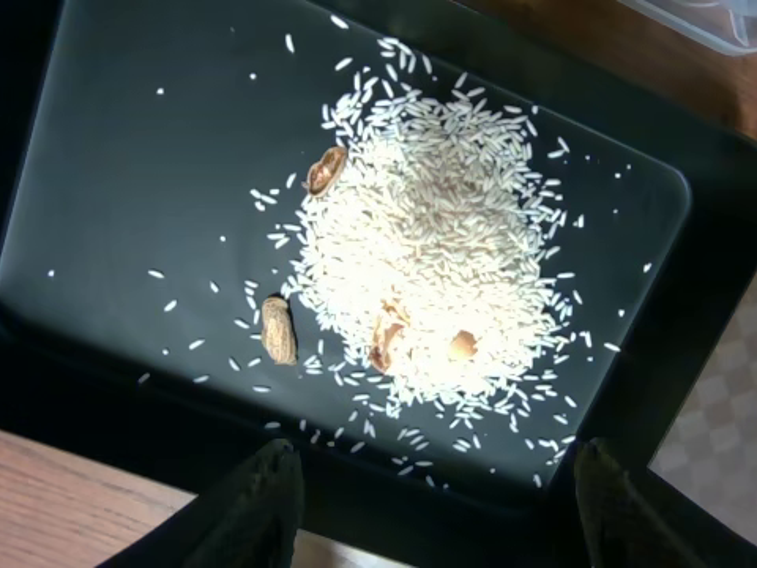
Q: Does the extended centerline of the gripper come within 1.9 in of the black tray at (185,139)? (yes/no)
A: no
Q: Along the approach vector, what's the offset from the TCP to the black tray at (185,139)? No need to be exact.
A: approximately 0.13 m
